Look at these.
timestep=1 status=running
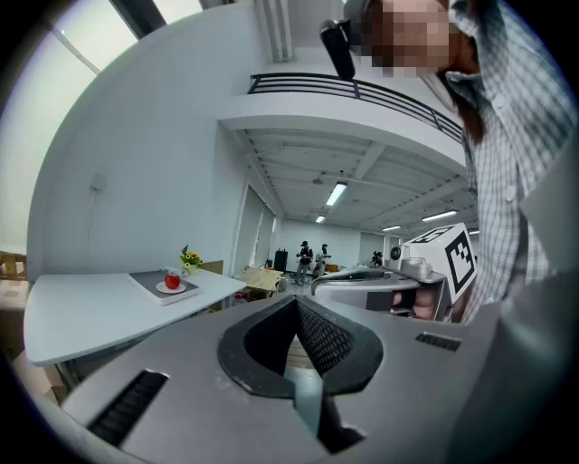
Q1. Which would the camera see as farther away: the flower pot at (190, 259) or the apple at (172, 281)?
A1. flower pot

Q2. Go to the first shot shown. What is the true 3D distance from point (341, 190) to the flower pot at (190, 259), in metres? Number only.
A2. 2.54

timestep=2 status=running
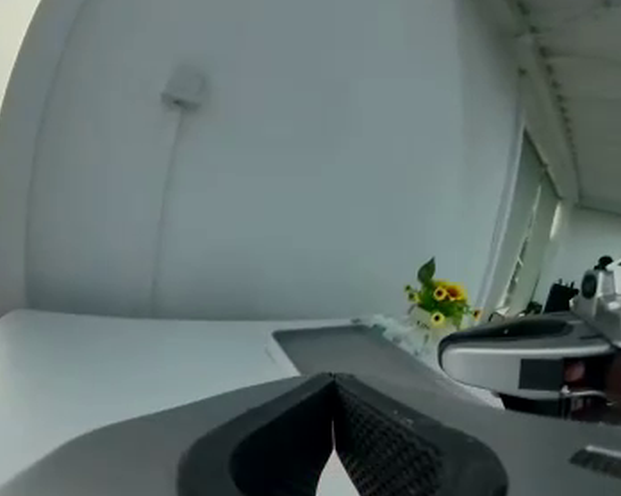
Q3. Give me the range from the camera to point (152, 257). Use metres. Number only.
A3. 0.57

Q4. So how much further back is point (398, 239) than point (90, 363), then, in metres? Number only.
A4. 0.68

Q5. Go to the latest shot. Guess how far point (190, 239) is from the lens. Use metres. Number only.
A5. 0.61

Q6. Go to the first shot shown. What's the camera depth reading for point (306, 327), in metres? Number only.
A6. 0.09

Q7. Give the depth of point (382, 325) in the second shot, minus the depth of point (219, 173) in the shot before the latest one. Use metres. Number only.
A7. -0.93

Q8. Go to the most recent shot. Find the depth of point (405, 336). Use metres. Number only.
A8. 0.58

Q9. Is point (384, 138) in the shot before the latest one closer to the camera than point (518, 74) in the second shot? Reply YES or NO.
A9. YES.

